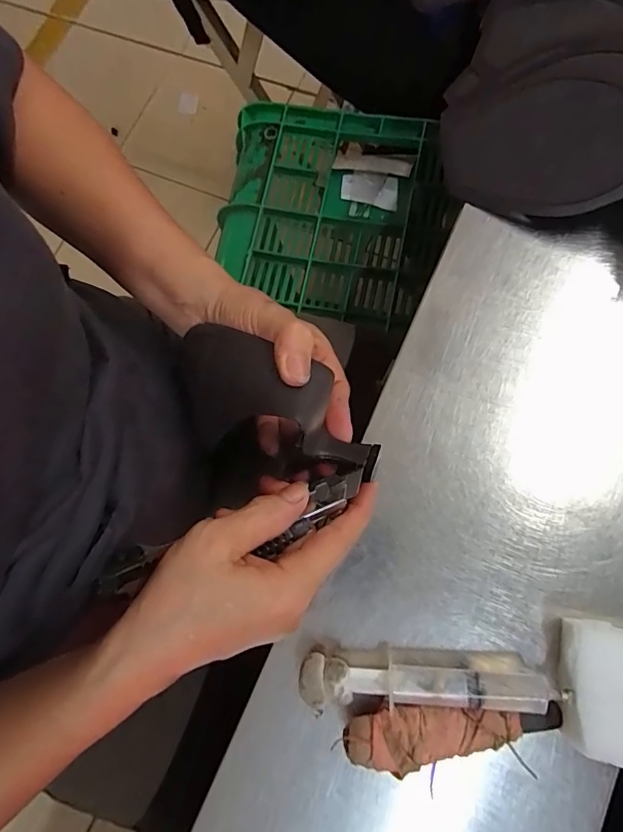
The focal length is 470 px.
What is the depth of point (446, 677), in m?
0.244
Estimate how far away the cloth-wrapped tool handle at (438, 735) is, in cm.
25.3
